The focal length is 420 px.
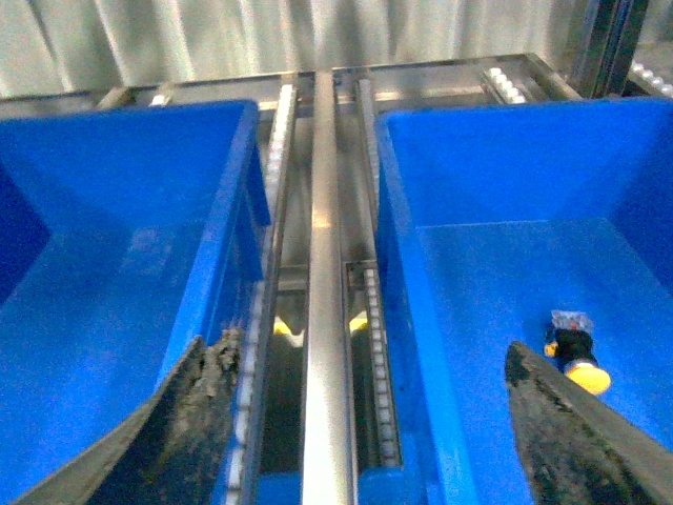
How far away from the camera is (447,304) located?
481 millimetres

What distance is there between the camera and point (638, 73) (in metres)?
0.84

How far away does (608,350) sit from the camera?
0.42 metres

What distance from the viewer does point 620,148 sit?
0.52 m

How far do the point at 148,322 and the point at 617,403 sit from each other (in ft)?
1.62

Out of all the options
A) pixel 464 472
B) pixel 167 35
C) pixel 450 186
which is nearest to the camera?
pixel 464 472

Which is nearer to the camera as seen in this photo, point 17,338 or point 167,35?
point 17,338

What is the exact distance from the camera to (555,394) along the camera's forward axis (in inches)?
3.06

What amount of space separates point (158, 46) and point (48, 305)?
2.230ft

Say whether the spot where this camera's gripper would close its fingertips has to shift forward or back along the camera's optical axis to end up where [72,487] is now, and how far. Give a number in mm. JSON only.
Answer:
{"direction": "back", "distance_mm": 41}

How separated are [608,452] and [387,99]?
3.156 feet

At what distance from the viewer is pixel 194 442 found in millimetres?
76

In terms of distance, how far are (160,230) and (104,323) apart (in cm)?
16.3

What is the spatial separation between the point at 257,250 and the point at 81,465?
42.9cm

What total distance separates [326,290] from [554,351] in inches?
9.33

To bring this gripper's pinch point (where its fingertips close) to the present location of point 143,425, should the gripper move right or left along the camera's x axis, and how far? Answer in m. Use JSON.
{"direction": "left", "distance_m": 0.041}

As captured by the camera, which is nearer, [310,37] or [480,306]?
[480,306]

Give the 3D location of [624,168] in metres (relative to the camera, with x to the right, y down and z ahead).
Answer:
(0.368, -0.112, 0.529)

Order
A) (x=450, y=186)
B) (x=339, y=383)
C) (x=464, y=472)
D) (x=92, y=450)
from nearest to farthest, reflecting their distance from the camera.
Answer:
(x=92, y=450)
(x=464, y=472)
(x=339, y=383)
(x=450, y=186)

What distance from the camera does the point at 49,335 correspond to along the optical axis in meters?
0.49

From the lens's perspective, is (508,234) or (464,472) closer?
(464,472)

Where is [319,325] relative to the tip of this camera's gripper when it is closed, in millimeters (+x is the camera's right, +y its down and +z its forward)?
(-24, 47, 322)

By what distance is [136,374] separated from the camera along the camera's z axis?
17.27 inches

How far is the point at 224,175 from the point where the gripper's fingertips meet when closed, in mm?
355

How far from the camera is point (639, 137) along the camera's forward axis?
506 mm

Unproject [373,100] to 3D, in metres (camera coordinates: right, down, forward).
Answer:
(0.077, -0.315, 0.843)

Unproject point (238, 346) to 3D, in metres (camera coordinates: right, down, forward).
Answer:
(-0.022, 0.020, 0.093)
